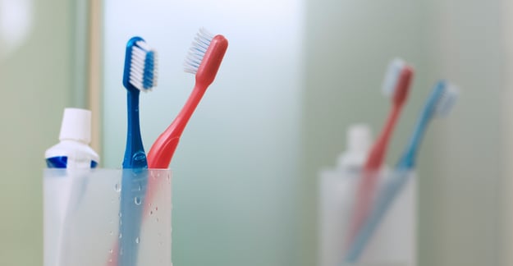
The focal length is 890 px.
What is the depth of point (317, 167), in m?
0.67
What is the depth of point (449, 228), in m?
0.73
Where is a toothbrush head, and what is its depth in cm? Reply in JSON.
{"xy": [205, 56], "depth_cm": 52.9}
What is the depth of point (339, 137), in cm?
68.8
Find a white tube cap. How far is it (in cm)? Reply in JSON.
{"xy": [76, 125], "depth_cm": 51.8}
